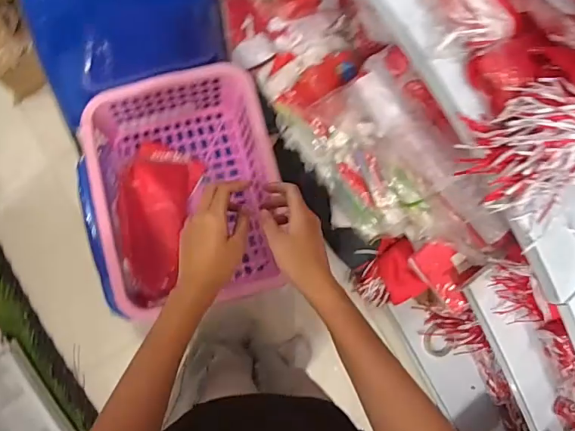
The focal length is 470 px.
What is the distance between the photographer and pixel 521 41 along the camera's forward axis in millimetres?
567

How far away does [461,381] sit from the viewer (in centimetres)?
131.3

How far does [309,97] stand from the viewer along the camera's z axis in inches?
42.98

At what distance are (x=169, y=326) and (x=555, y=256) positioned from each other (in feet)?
1.871

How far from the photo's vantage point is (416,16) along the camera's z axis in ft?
2.087

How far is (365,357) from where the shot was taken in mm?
446

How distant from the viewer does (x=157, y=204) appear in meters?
0.846

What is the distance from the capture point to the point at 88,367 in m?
1.258

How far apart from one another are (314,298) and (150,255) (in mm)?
397

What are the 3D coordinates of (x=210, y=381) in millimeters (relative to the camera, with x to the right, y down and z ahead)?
(-147, 316, 840)

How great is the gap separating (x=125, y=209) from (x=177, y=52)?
0.304 m

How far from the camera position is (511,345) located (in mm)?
963

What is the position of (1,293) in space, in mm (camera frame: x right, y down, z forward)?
(-859, 223, 1193)

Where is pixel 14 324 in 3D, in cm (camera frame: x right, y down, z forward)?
(-81.3, 31.2, 118.7)

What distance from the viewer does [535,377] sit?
3.186 ft

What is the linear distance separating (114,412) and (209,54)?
0.642 meters
